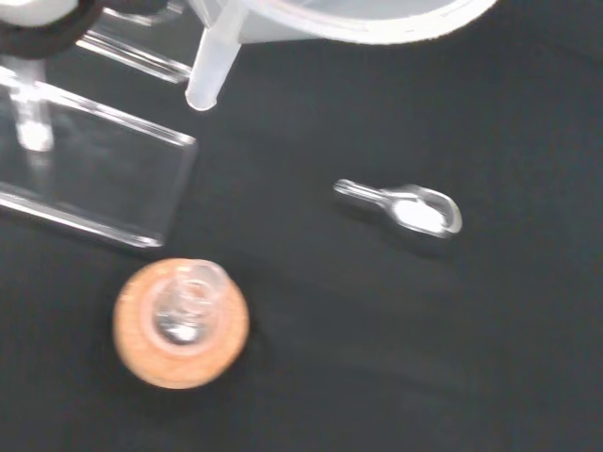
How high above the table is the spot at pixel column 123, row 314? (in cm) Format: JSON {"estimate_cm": 2.8}
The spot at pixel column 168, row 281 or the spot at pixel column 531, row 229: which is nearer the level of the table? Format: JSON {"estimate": "spot at pixel column 531, row 229"}
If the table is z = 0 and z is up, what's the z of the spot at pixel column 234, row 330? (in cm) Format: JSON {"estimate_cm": 2.9}
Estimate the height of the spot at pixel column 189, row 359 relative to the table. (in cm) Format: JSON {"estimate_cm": 2.9}
